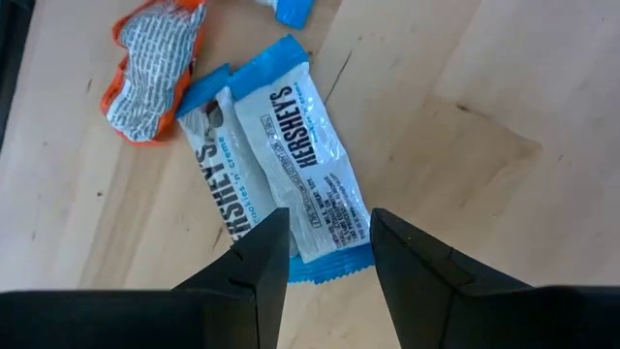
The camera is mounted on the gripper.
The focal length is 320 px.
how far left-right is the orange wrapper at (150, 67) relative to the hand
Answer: left by 2.8 inches
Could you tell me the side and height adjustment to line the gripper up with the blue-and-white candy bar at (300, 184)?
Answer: left by 0.5 inches, up by 0.5 inches
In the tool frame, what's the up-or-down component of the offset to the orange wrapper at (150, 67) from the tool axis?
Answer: up by 2.0 inches
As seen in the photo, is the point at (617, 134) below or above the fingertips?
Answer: above
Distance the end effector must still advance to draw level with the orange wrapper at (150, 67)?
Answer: about 1.3 inches
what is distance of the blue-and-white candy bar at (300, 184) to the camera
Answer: about 4.5 inches
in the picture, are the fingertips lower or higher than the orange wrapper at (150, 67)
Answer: lower
